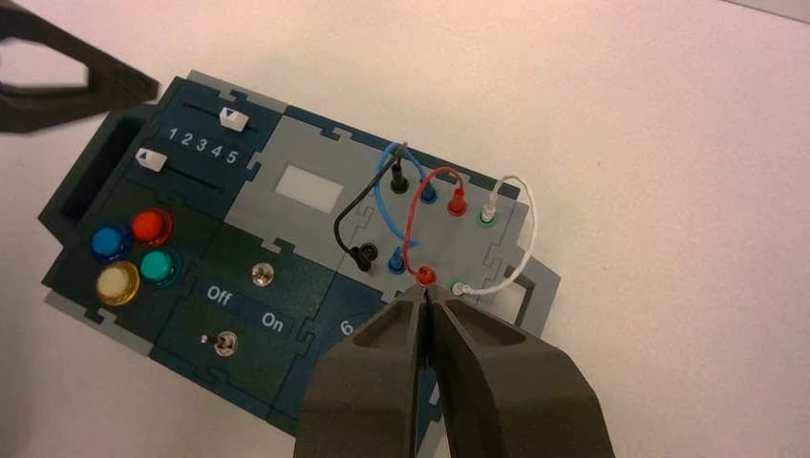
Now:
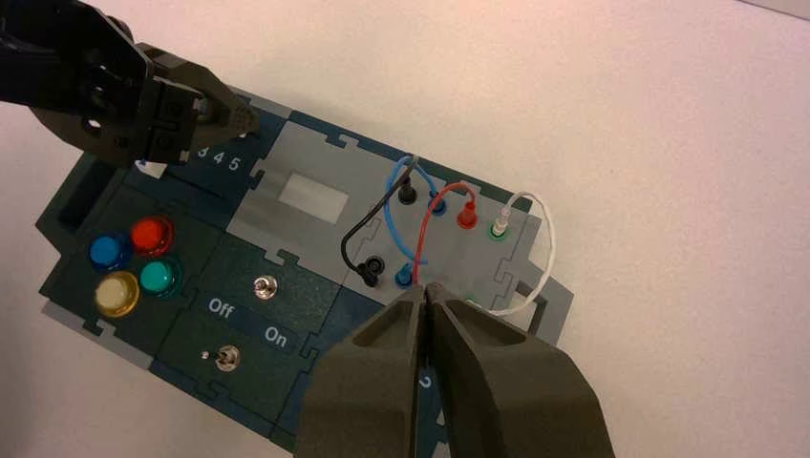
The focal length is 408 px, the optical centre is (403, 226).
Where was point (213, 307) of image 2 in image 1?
[211, 295]
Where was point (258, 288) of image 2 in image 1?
[255, 275]
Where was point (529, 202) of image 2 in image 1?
[517, 190]
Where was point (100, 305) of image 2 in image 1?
[102, 294]
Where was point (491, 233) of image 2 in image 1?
[480, 219]
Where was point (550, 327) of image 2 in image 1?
[537, 311]
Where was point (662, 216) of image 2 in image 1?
[648, 205]
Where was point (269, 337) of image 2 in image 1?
[266, 322]
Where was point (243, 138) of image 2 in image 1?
[240, 132]
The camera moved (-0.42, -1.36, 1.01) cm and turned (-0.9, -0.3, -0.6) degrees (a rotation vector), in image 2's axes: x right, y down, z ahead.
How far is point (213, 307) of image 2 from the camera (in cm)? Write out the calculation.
In image 1: (211, 295)
Lens distortion: small
With the camera's turn undone = (211, 295) rotated by (0.9, 0.3, 0.6) degrees = (213, 286)
Shift in y = 286 − 307 = -21 px
Pixels from centre = 286 − 226 = 60 px
Depth = (focal length × move down − pixels from centre × move ahead) / shift = (408 × (-1.36) − 60 × 1.01) / (-21) = (-554.88 − 60.6) / (-21) = -615.48 / (-21) = 29.3 cm
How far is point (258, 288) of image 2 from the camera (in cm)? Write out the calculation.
In image 1: (255, 275)
Lens distortion: small
With the camera's turn undone = (255, 275) rotated by (0.9, 0.3, 0.6) degrees = (257, 267)
Shift in y = 267 − 288 = -21 px
Pixels from centre = 267 − 226 = 41 px
Depth = (focal length × move down − pixels from centre × move ahead) / shift = (408 × (-1.36) − 41 × 1.01) / (-21) = (-554.88 − 41.41) / (-21) = -596.29 / (-21) = 28.4 cm
